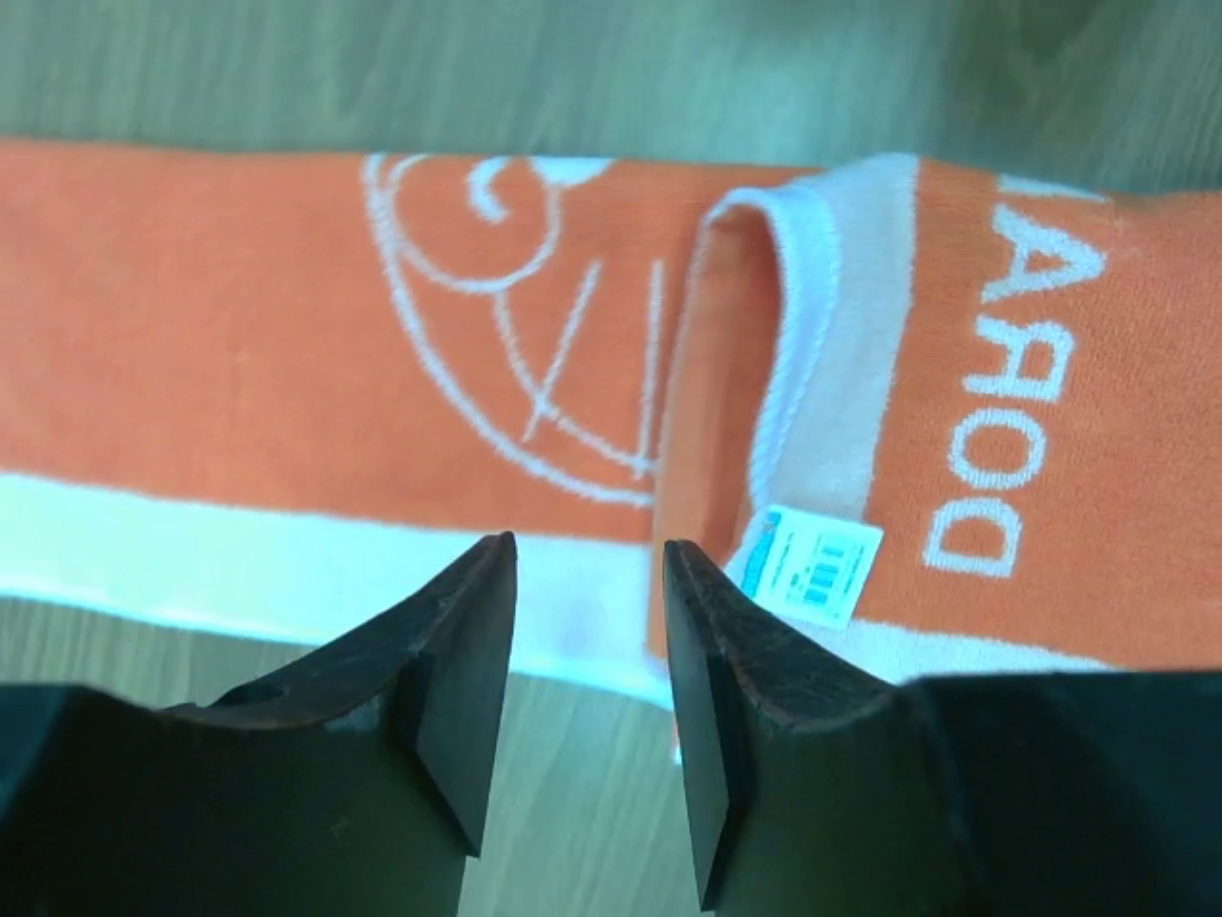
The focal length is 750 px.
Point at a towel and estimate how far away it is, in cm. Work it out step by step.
Pixel: (294, 373)
Edge pixels: (606, 687), (614, 162)
Apparent size = √((614 − 606)² + (687 − 162)²) = 525 px
Actual size ≈ 17.5 cm
Depth = focal length × actual size / apparent size = 750 × 17.5 / 525 = 25.0 cm
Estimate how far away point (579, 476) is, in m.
0.249
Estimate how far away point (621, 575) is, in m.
0.251
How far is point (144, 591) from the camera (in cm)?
29.0
